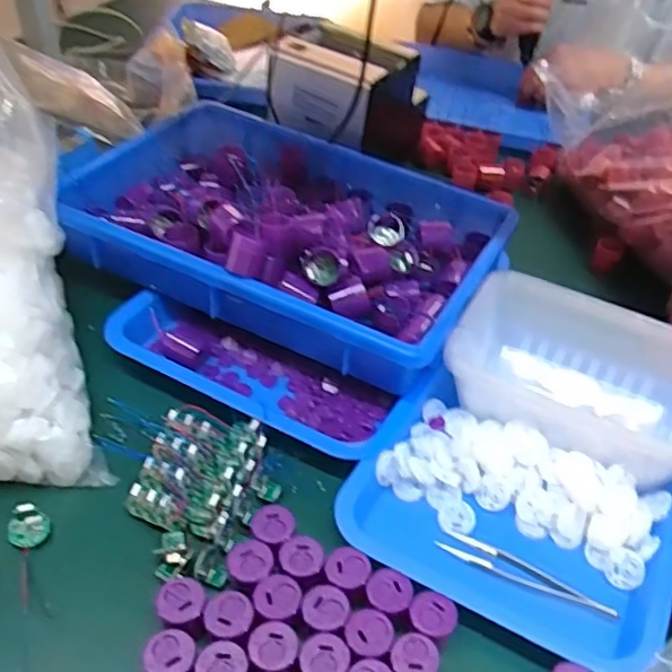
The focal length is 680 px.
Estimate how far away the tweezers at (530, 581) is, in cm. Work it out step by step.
Edges: (437, 541), (617, 619)
Real span across the view: about 13.3 cm
Apparent span = sqrt((617 - 437)^2 + (619 - 541)^2) = 196 px
Distance = focal length * real span / apparent span = 680 * 13.3 / 196 = 46.1 cm
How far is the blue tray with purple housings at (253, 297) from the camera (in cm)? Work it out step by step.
Edges: (68, 167), (451, 329)
Real span across the view: about 38.5 cm
Apparent span = sqrt((451 - 68)^2 + (329 - 167)^2) = 416 px
Distance = focal length * real span / apparent span = 680 * 38.5 / 416 = 62.9 cm
